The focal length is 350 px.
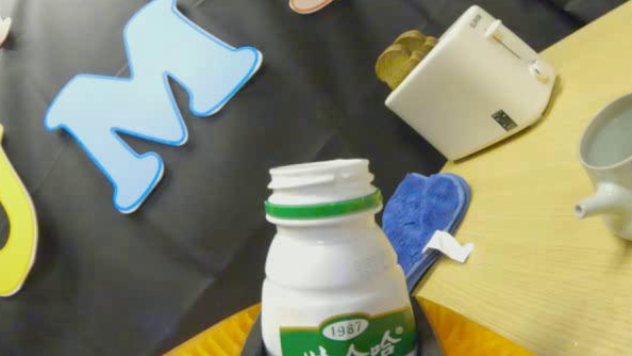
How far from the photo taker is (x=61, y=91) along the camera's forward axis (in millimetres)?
484

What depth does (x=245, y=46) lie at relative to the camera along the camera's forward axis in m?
0.505

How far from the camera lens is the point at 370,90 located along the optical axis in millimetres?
519

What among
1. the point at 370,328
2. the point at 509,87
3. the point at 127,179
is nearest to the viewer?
the point at 370,328

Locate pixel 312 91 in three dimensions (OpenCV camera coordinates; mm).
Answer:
(-7, -153, 513)

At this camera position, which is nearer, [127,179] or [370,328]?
[370,328]

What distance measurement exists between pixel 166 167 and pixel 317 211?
457 mm

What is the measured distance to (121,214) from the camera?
48.1 centimetres

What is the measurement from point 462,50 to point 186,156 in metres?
0.412

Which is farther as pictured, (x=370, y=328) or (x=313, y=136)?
(x=313, y=136)

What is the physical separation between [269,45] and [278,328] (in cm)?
50.7

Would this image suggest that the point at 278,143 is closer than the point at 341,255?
No

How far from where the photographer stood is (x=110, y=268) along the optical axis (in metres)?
0.475

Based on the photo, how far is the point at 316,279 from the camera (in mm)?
96

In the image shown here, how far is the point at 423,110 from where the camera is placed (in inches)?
15.65

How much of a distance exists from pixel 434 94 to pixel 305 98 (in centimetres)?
21.4

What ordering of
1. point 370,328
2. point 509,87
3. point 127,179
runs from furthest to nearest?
point 127,179 > point 509,87 > point 370,328

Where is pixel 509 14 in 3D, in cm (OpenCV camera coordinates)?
(32.7, -31.2, 44.8)

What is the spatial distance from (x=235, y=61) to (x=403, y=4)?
1.045 feet

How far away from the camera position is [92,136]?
48.2cm

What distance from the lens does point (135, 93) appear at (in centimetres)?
49.0

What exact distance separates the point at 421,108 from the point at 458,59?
0.099 metres

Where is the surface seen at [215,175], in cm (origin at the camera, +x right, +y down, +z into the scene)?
(-15.2, -0.3, 49.7)
